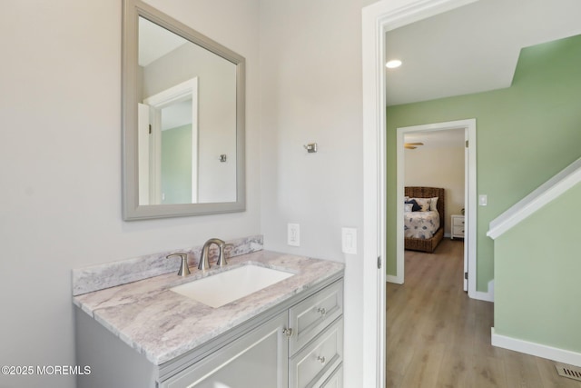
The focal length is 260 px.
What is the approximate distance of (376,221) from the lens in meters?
1.23

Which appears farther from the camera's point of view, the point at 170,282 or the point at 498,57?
the point at 498,57

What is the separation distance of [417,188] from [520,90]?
4.40 meters

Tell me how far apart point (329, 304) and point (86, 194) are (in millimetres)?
1098

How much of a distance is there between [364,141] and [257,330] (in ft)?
3.04

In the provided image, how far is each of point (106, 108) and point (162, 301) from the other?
0.75 m

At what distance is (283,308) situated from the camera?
965mm

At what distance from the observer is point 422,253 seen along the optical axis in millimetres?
5207

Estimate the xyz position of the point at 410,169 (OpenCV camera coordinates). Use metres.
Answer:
(3.37, -0.69, 7.37)

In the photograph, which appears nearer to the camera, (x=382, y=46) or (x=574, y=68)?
(x=382, y=46)

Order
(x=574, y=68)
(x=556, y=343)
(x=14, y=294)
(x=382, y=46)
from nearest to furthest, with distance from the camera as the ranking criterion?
(x=14, y=294), (x=382, y=46), (x=556, y=343), (x=574, y=68)

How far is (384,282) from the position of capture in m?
1.31

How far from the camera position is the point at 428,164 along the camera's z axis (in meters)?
7.08

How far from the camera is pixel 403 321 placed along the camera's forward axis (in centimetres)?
260

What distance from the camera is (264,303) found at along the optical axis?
88 cm

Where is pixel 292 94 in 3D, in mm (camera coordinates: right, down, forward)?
(13, -577, 1520)

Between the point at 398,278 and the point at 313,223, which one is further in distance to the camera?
the point at 398,278

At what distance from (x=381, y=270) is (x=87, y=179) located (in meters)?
1.30

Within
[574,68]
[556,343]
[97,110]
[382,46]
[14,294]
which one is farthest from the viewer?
[574,68]

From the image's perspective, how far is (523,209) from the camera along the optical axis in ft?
6.79

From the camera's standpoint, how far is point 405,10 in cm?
117

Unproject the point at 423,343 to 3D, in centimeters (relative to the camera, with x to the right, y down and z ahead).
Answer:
(113, 126, 222)

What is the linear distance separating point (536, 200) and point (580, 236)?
0.35 metres
